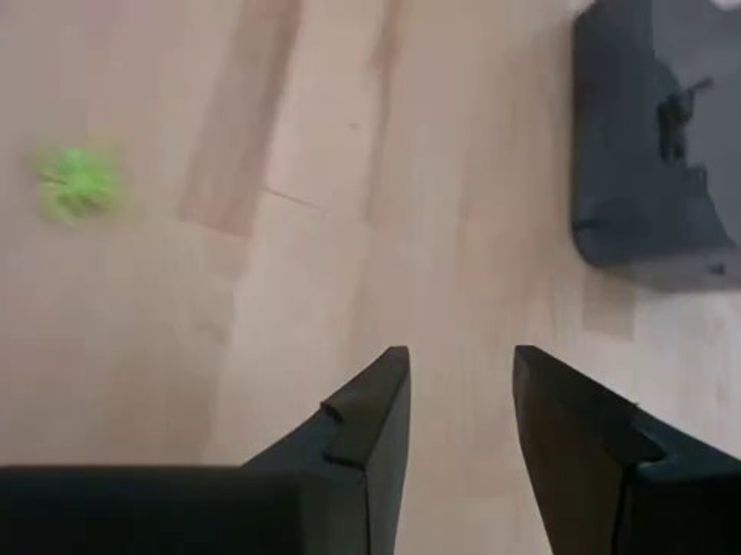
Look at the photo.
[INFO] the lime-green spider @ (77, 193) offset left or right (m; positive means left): 0.118
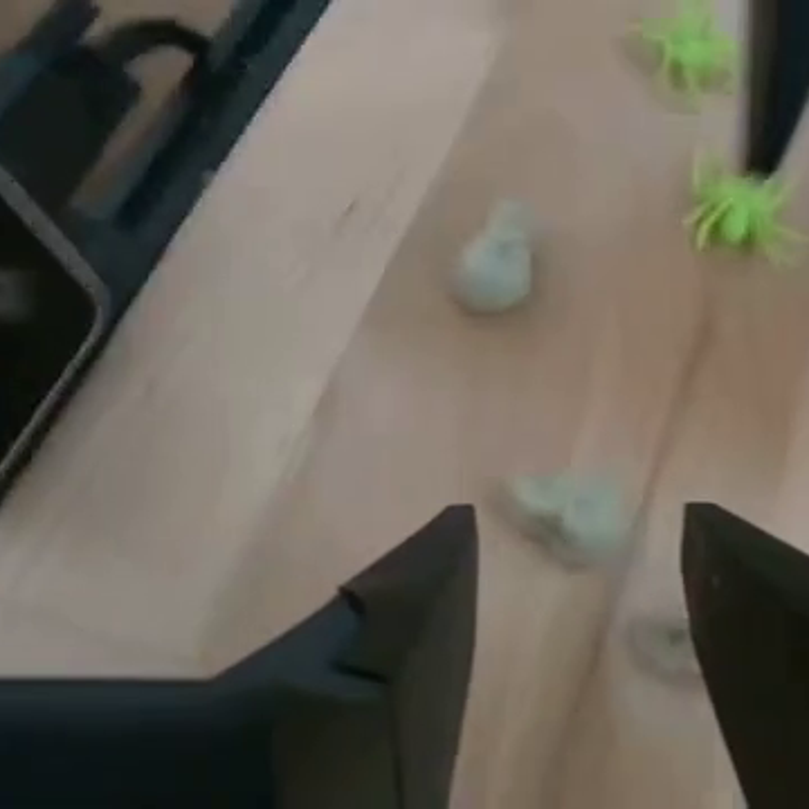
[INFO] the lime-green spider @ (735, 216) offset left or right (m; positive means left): -0.042
